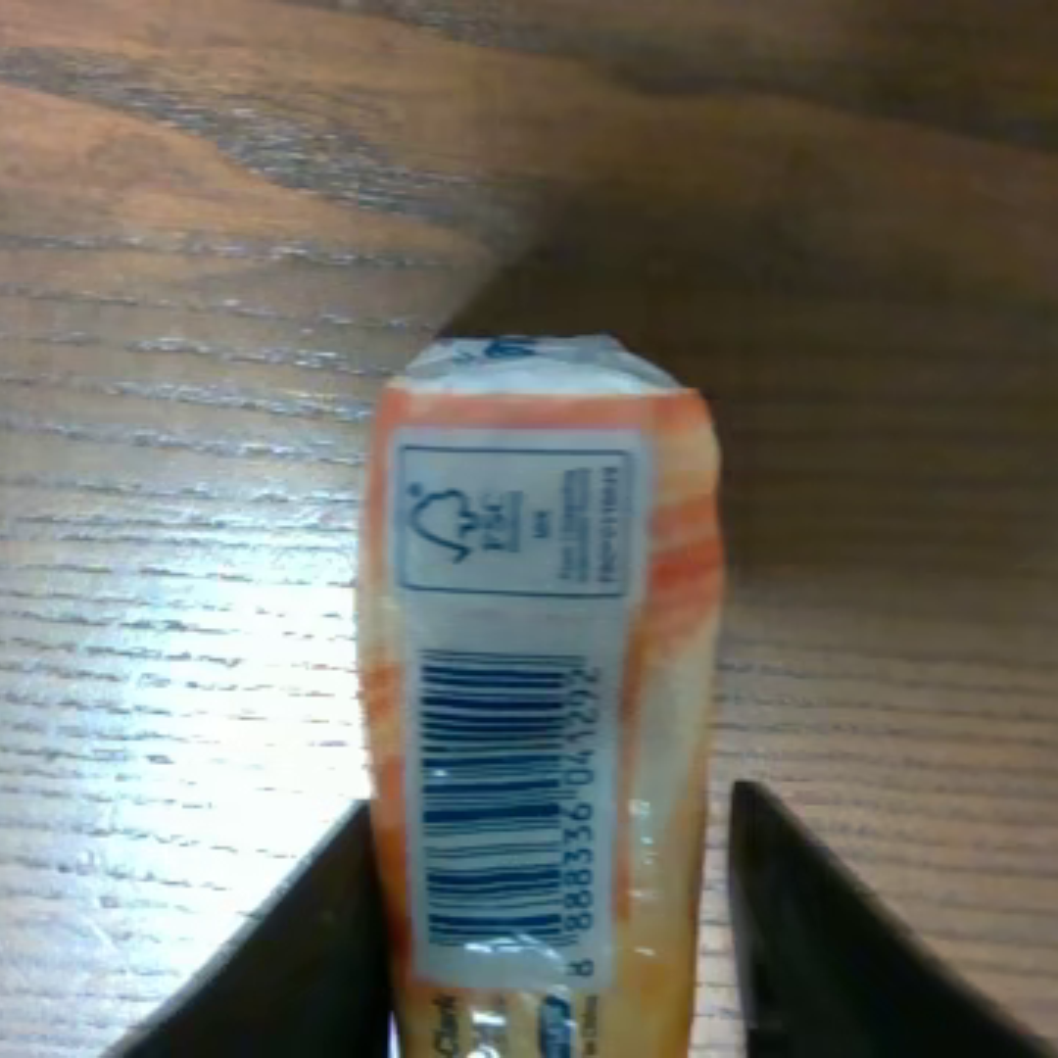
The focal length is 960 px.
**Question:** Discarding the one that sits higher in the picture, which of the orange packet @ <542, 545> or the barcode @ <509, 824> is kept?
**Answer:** the barcode

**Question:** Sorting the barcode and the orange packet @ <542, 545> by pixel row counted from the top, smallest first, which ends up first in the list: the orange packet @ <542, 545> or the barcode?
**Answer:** the orange packet

